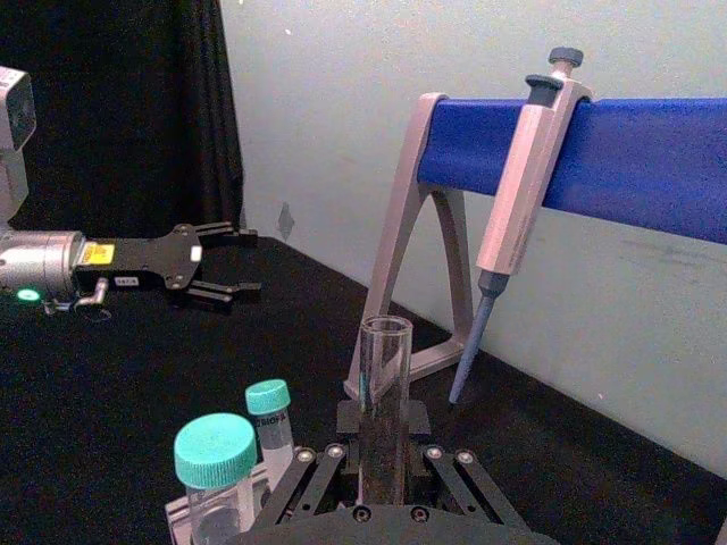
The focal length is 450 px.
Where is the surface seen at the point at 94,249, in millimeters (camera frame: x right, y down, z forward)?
(-227, -20, 379)

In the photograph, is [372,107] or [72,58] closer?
[372,107]

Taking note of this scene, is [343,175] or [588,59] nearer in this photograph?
[588,59]

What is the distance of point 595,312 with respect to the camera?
0.397 m

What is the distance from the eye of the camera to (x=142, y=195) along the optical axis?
0.935m

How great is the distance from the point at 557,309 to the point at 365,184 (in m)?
0.323

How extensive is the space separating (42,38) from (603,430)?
1.013m

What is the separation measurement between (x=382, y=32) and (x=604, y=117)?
0.374m

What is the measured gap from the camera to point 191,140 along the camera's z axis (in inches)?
37.61

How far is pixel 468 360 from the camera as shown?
299 millimetres

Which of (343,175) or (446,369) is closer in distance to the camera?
(446,369)

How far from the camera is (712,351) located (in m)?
0.330

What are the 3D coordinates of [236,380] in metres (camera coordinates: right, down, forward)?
(-0.126, 0.110, 0.453)

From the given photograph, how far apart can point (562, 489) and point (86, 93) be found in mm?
966

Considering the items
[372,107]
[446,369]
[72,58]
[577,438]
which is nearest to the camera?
[577,438]

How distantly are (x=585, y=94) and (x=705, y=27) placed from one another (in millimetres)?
113

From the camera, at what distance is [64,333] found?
0.545 metres

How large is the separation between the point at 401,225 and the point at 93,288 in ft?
0.867

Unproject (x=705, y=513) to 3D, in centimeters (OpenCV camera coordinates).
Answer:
(23.6, 16.5, 30.4)

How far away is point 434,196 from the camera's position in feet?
1.355

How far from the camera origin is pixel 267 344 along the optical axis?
1.711ft

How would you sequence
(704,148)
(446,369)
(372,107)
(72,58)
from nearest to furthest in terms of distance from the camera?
(704,148) → (446,369) → (372,107) → (72,58)

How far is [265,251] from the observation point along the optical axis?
0.848m
